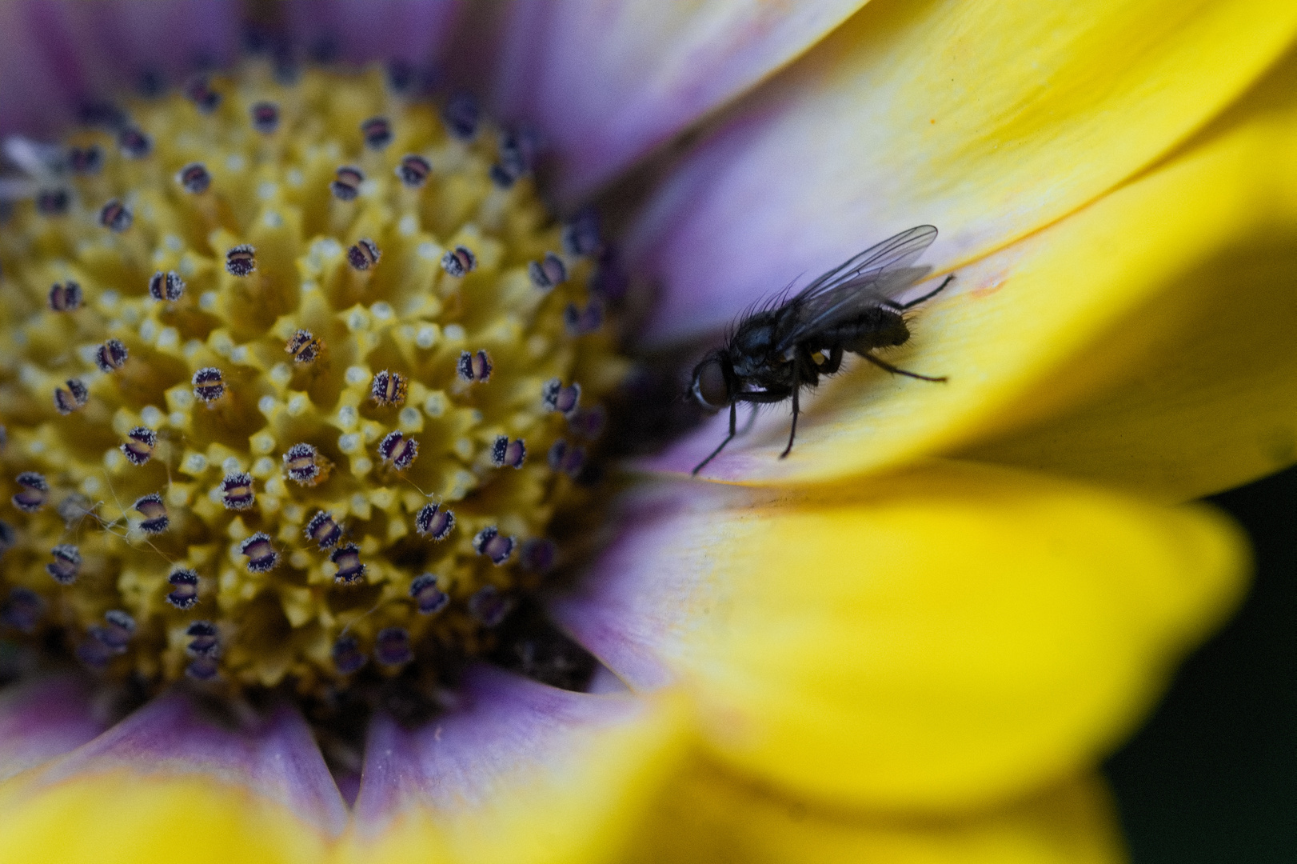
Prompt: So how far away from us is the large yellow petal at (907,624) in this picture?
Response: It's 3.7 centimeters away.

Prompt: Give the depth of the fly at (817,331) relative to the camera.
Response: Maybe 4.4 centimeters.

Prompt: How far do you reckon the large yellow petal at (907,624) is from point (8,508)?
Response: Straight line: 2.3 centimeters.

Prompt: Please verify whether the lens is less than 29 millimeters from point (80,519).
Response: No.

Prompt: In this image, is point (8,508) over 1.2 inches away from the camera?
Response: Yes.

